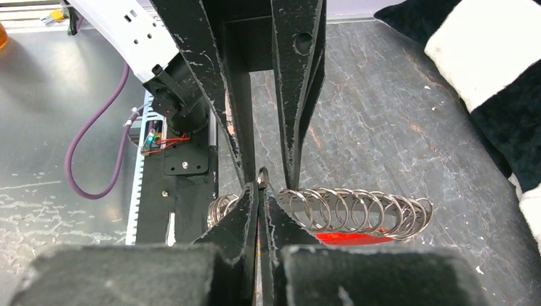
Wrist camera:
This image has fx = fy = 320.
pixel (70, 46) distance from lens: 24.2 inches
pixel (48, 149) observed depth: 19.8 inches
depth at pixel (521, 65): 17.1 inches
pixel (320, 99) depth estimate: 22.1 inches
